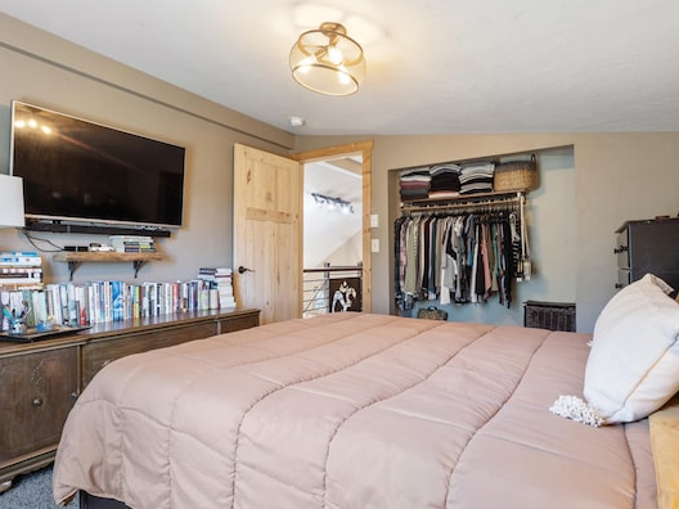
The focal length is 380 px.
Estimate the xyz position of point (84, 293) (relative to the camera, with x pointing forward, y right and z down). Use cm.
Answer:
(240, -156, 24)

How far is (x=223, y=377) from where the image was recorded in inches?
44.0

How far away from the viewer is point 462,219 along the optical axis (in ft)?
11.9

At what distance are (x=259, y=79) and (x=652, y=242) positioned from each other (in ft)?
9.02

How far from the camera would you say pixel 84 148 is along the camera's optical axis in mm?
2529

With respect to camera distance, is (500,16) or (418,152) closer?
(500,16)

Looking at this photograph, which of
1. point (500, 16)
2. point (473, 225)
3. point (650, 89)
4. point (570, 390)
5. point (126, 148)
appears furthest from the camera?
point (473, 225)

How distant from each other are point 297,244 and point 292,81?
180 cm

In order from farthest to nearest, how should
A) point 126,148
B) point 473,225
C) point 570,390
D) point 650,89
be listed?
point 473,225
point 126,148
point 650,89
point 570,390

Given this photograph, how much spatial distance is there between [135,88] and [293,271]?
6.93ft

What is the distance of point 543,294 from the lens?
141 inches

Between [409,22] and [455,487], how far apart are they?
2.00 meters

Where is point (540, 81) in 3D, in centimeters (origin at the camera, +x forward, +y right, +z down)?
(224, 118, -101)

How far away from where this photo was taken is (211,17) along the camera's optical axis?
209cm

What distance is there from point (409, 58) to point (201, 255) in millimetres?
2236

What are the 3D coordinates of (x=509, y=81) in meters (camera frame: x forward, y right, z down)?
(2.30, 1.03, -1.04)

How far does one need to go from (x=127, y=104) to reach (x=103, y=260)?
3.81 ft

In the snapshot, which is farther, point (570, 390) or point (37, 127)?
point (37, 127)

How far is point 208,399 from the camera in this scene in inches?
39.8

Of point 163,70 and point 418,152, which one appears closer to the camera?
point 163,70

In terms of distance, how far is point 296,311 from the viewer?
13.6 feet

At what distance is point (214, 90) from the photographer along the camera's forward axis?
314 centimetres

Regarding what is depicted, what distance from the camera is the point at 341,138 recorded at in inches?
157
